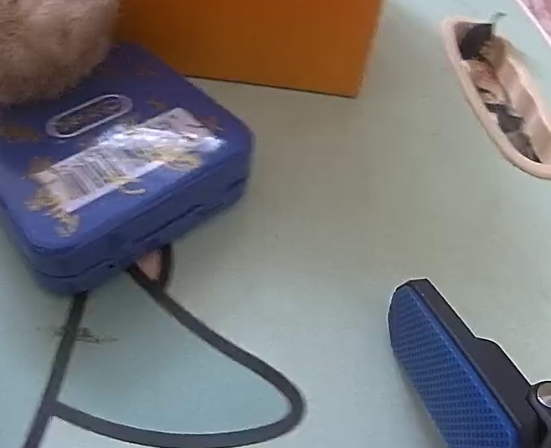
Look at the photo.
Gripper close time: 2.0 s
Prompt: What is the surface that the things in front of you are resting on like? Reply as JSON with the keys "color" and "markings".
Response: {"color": "pale green", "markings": "black lines"}

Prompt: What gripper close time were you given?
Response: The gripper close time I was given is 2.0 s.

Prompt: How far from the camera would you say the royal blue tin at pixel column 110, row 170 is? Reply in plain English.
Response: The estimated depth of the royal blue tin at pixel column 110, row 170 from the camera is 118 mm.

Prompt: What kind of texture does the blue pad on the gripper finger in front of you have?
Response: The blue pad has a fine, repeating textured pattern across its surface.

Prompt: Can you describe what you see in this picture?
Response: I see a blue case with a label, part of a fuzzy tan object, an orange box-like object and a beige-rimmed holder or opening on a pale green surface with black lines, with a blue-padded gripper finger at the lower right.

